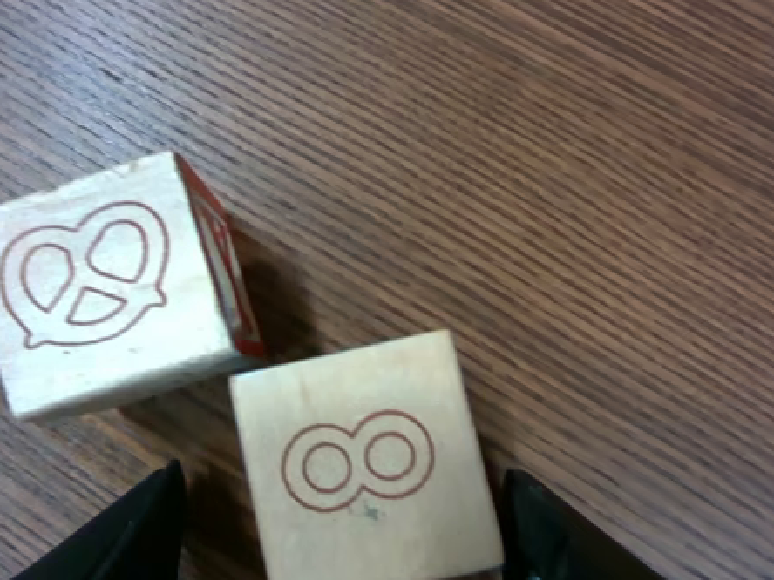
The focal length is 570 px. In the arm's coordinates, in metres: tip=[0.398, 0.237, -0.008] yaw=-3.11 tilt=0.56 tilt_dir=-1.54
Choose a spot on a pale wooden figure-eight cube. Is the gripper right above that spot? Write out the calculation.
Pale wooden figure-eight cube: at (363, 474)
Going straight down, the gripper lands at: (340, 496)
Offset right in the image ~ 0.002 m
Offset up in the image ~ 0.009 m
Image right, in the arm's axes = (cos(yaw), sin(yaw)) = (cos(-3.11), sin(-3.11)) = (-1.000, -0.032)
Image up, in the arm's axes = (-sin(yaw), cos(yaw)) = (0.032, -1.000)
Move = offset right * image right + offset up * image up = 0.002 * (-1.000, -0.032) + 0.009 * (0.032, -1.000) = (-0.002, -0.009) m
Target = tip + move = (0.398, 0.237) + (-0.002, -0.009) = (0.396, 0.228) m
Length of the move = sqrt((-0.002)**2 + (-0.009)**2) = 0.009 m
Lined up (within 0.02 m)? 0.009 < 0.02, so yes
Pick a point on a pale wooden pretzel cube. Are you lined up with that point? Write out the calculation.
Pale wooden pretzel cube: at (105, 309)
Going straight down, the gripper lands at: (340, 496)
Offset right in the image ~ -0.031 m
Offset up in the image ~ 0.029 m
Image right, in the arm's axes = (cos(yaw), sin(yaw)) = (cos(-3.11), sin(-3.11)) = (-1.000, -0.032)
Image up, in the arm's axes = (-sin(yaw), cos(yaw)) = (0.032, -1.000)
Move = offset right * image right + offset up * image up = -0.031 * (-1.000, -0.032) + 0.029 * (0.032, -1.000) = (0.032, -0.028) m
Target = tip + move = (0.398, 0.237) + (0.032, -0.028) = (0.430, 0.209) m
Length of the move = sqrt(0.032**2 + (-0.028)**2) = 0.043 m
Lined up (within 0.02 m)? 0.043 >= 0.02, so no
